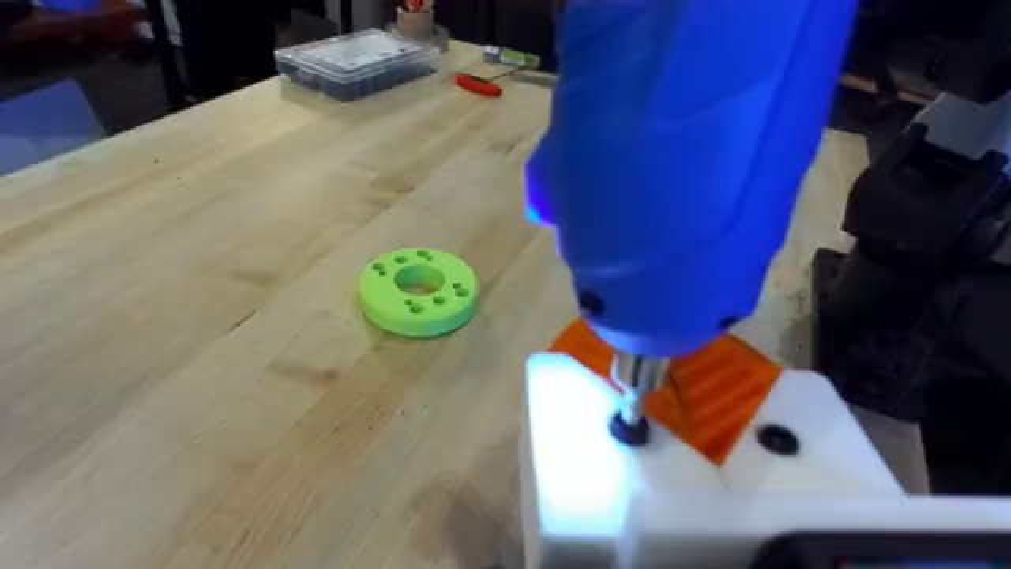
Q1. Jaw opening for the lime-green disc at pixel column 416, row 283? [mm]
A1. 86 millimeters

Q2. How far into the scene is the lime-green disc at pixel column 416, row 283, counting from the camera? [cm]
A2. 44.8 centimeters

